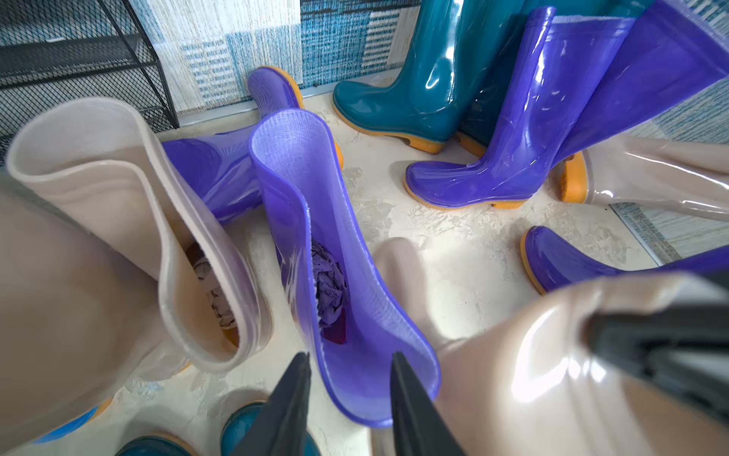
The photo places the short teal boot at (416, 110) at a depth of 44.8 centimeters.
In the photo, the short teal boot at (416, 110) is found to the right of the gripper.
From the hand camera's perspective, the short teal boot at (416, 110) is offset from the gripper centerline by 4.9 centimeters up.
